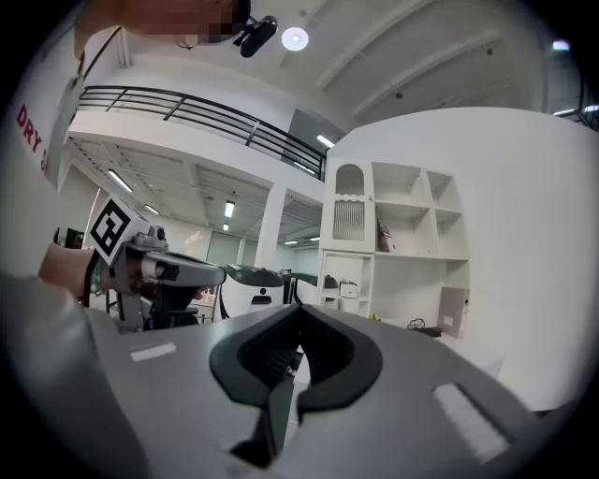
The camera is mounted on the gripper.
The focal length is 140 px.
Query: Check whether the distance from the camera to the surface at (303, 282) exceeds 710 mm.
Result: yep
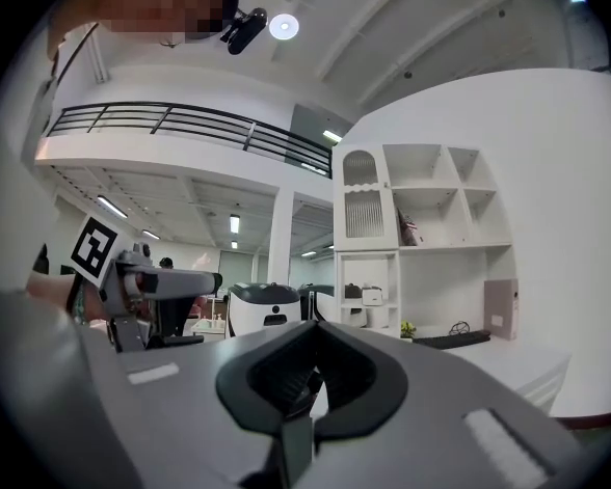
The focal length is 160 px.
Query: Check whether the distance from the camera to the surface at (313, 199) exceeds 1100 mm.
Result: yep
